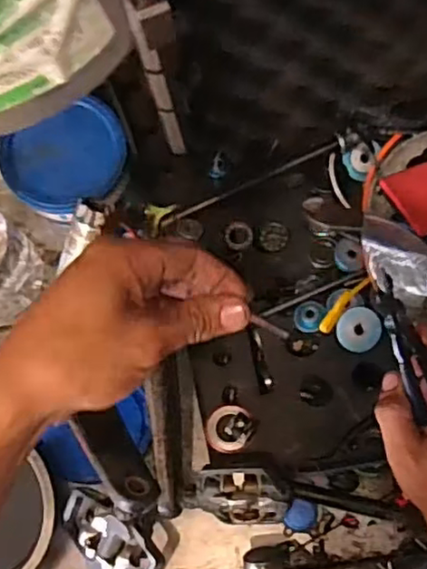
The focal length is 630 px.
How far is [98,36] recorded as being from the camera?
0.17 m

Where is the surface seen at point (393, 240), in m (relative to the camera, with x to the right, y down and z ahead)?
(0.136, -0.033, 0.478)

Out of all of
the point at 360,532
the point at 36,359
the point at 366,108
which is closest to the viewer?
the point at 36,359

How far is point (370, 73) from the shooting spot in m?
0.54

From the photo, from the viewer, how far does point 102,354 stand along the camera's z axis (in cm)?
31.8

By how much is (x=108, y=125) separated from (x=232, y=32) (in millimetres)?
133

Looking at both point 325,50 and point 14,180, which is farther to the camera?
point 14,180

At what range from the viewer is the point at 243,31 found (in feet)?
1.63

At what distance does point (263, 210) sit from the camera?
0.59 metres

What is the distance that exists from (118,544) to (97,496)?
0.139 ft

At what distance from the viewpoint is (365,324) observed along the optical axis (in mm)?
511

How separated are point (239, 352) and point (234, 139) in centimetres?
18.4

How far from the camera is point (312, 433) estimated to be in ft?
1.65

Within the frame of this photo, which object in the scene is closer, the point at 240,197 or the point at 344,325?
the point at 344,325

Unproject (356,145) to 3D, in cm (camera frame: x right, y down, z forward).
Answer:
(12.5, -11.7, 56.0)

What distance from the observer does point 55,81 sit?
174 millimetres

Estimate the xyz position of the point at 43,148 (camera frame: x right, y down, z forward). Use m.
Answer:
(-0.135, -0.106, 0.574)

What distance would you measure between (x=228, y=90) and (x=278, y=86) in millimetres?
40

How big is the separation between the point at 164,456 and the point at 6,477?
19.4cm

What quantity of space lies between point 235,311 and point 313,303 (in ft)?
0.66

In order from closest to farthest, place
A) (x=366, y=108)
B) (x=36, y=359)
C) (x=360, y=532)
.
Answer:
(x=36, y=359)
(x=360, y=532)
(x=366, y=108)

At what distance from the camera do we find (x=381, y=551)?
50.5 centimetres

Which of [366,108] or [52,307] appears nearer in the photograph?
[52,307]
